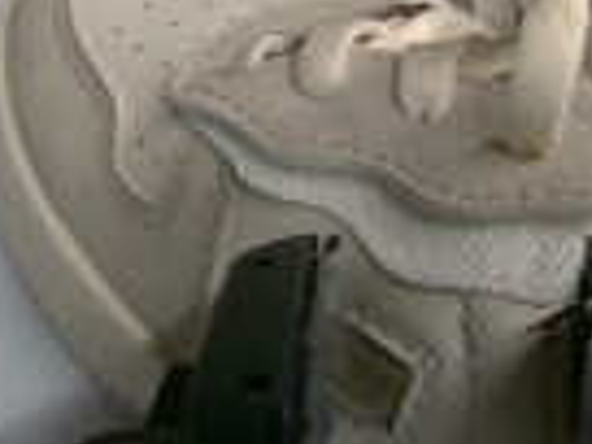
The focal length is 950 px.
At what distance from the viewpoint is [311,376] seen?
3.48 inches

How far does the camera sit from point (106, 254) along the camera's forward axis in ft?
0.411

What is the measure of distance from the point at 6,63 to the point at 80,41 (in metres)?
0.014

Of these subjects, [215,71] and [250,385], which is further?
[215,71]

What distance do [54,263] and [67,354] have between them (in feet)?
0.078

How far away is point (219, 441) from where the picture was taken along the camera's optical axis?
7.3 cm

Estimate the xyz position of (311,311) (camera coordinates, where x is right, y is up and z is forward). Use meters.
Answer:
(0.002, -0.009, 0.093)

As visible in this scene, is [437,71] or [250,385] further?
[437,71]

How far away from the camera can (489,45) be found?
0.363ft

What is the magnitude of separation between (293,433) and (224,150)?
43 millimetres

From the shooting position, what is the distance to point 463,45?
111mm

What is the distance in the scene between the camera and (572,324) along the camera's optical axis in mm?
92

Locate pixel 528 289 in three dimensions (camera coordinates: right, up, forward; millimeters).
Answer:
(23, -7, 93)

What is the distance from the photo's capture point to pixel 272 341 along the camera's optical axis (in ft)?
0.265

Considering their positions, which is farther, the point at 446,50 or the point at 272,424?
the point at 446,50

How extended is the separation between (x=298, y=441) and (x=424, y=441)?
0.075 feet

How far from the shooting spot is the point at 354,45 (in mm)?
116

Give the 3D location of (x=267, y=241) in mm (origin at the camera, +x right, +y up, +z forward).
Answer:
(-3, -2, 105)

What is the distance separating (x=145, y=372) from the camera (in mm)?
118

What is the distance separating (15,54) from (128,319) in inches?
1.76
